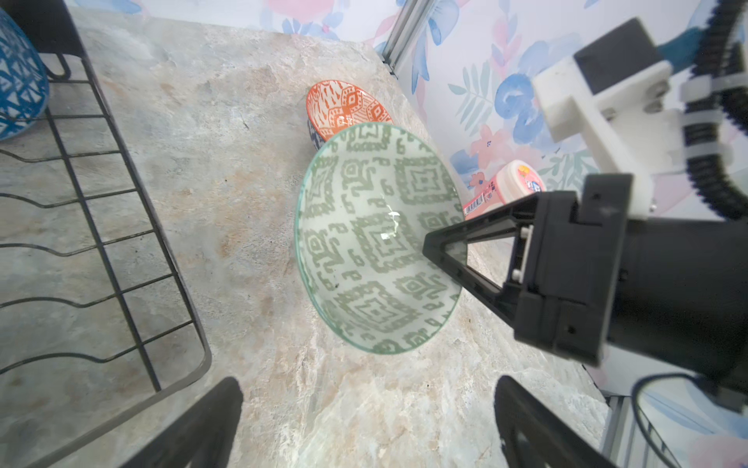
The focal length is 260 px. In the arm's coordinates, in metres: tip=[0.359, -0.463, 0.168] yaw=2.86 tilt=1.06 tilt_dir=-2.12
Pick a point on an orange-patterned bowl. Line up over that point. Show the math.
Orange-patterned bowl: at (344, 105)
Going straight down, the gripper lands at: (284, 401)
Error right in the image ≈ 0.019 m
Error up in the image ≈ 0.316 m
Image right, in the arm's axes = (cos(yaw), sin(yaw)) = (cos(2.86), sin(2.86)) = (-0.961, 0.278)
Image up, in the arm's axes = (-sin(yaw), cos(yaw)) = (-0.278, -0.961)
Move = error right · image right + error up · image up = 0.019 · (-0.961, 0.278) + 0.316 · (-0.278, -0.961) = (-0.106, -0.298) m
Goal = tip + move = (0.359, -0.463) + (-0.106, -0.298) = (0.253, -0.761) m
Length of the move = √((-0.106)² + (-0.298)²) = 0.316 m
Already lined up (within 0.02 m)? 0.316 ≥ 0.02, so no
